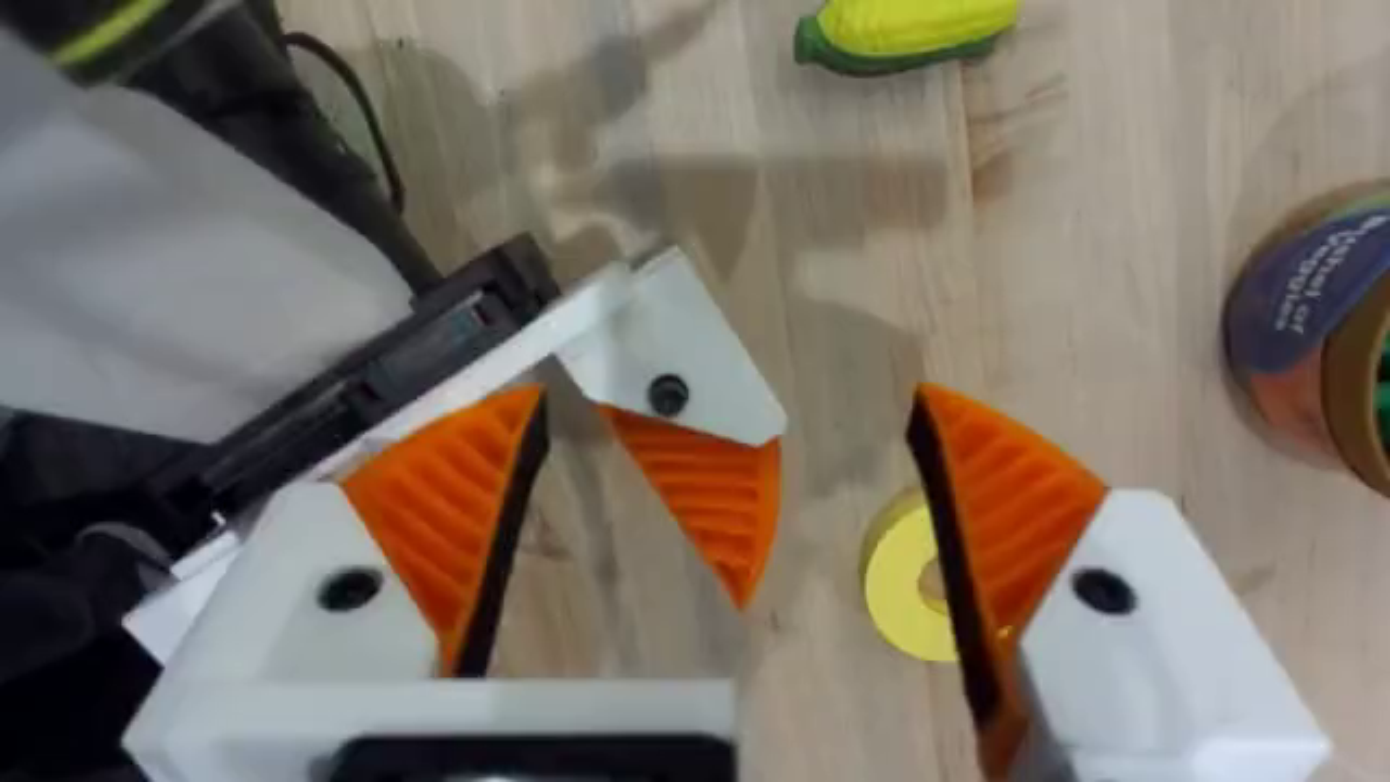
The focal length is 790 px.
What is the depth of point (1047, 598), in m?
0.115
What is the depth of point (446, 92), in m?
0.349
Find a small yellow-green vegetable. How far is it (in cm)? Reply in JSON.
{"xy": [872, 35], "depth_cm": 31.3}
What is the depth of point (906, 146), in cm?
35.6
